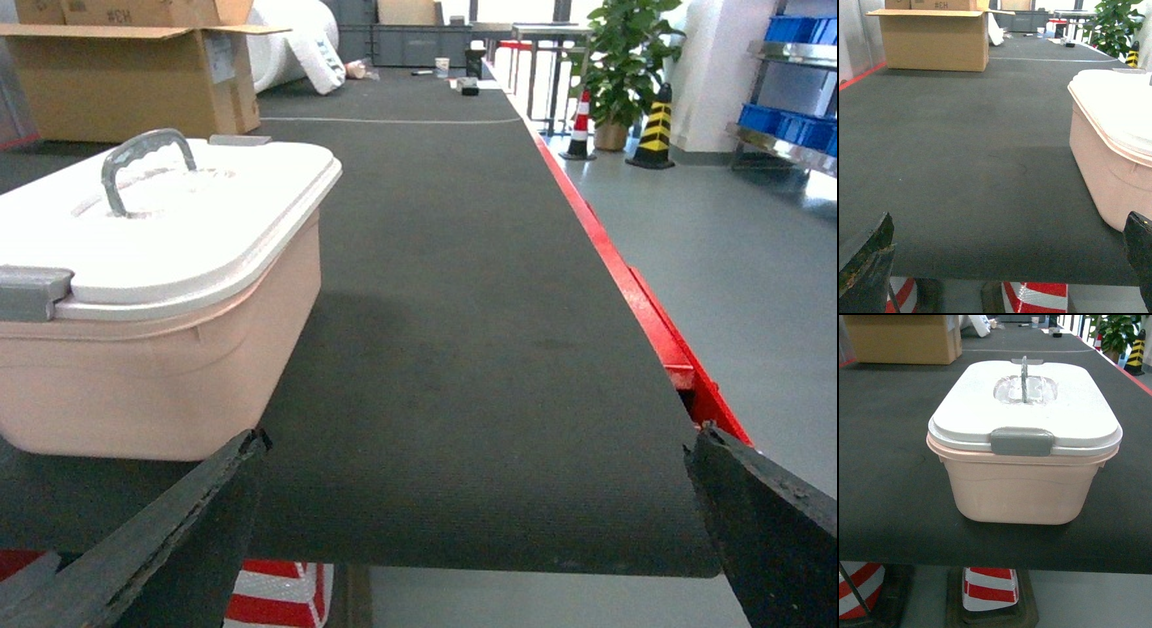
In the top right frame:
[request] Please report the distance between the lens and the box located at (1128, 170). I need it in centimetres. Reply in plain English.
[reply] The camera is separated from the box located at (1128, 170) by 32.0 centimetres.
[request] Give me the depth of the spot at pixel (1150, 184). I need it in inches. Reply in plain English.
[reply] The distance between the lens and the spot at pixel (1150, 184) is 12.5 inches.
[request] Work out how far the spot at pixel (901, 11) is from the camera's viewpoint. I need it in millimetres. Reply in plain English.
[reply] Relative to the camera, the spot at pixel (901, 11) sits at a depth of 1118 millimetres.
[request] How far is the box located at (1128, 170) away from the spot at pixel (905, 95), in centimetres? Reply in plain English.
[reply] The straight-line distance between the box located at (1128, 170) and the spot at pixel (905, 95) is 80.0 centimetres.
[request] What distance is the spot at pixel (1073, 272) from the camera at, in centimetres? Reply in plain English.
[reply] The z-distance from the camera to the spot at pixel (1073, 272) is 37.5 centimetres.
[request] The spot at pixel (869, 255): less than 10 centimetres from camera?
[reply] yes
